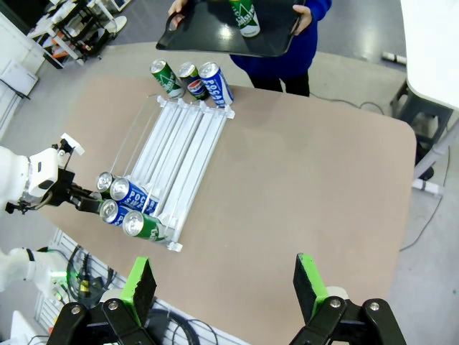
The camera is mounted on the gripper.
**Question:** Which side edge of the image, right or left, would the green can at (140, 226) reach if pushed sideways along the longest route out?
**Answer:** right

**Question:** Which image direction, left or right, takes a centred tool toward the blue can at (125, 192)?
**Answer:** left

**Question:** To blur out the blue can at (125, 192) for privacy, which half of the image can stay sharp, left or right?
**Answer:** right

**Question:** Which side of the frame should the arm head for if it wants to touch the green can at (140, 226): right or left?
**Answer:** left

